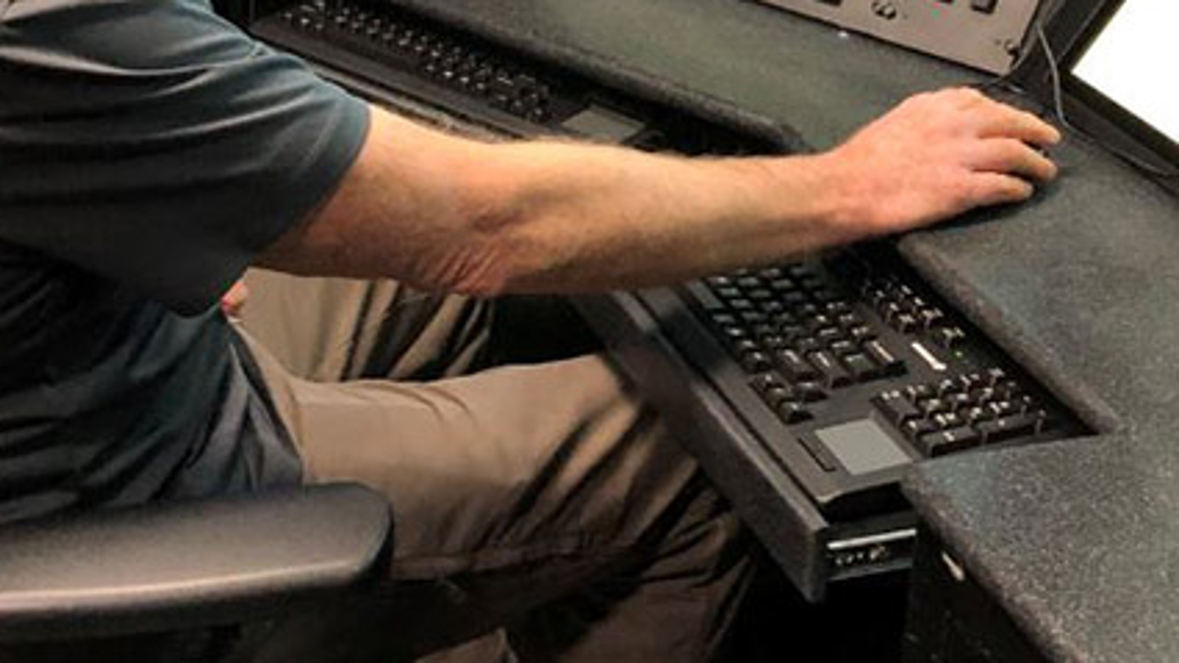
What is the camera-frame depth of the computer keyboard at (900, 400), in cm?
134.7
